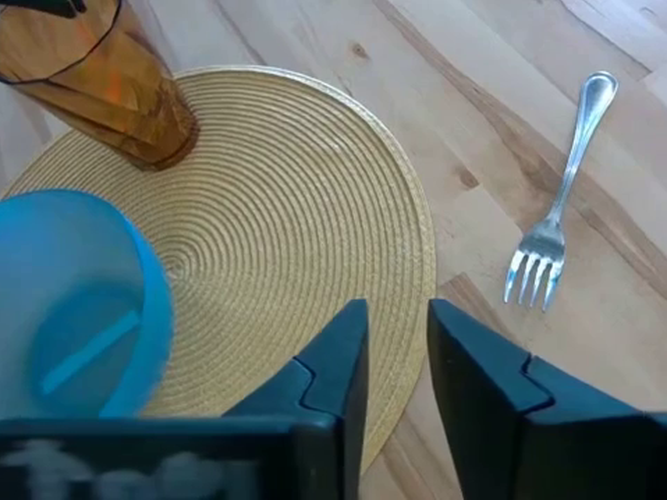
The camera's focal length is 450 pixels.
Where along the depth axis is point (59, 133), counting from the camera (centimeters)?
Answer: 40.4 centimeters.
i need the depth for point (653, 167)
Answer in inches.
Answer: 10.6 inches.
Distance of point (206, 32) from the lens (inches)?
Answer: 16.1 inches.
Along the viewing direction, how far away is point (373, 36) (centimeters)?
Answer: 36.3 centimeters.
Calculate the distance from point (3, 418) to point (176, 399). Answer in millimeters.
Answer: 107 millimeters.
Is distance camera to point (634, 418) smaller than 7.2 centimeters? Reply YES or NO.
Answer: YES.
